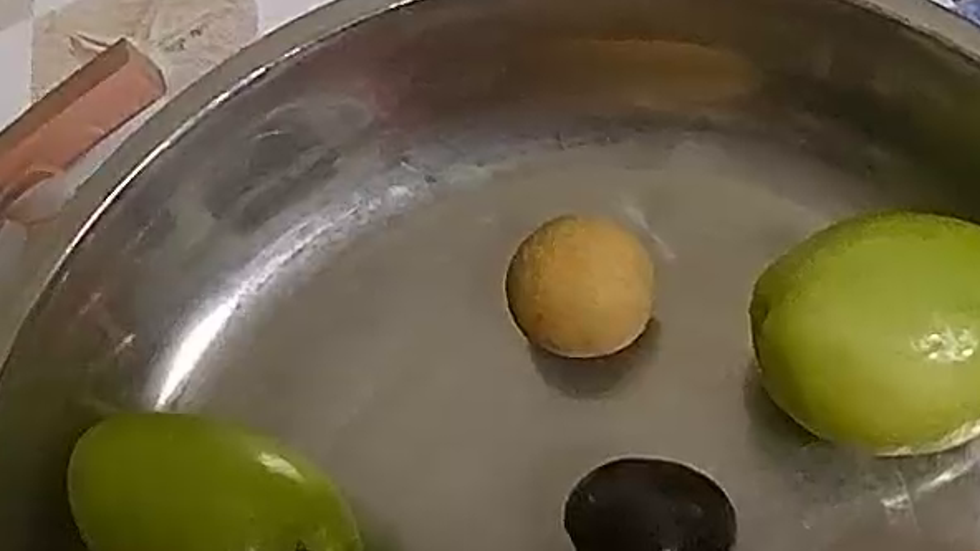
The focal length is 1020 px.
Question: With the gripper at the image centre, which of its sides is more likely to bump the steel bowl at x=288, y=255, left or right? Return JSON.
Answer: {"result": "left"}

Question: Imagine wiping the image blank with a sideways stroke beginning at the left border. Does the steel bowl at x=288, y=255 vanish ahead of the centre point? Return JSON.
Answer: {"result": "yes"}

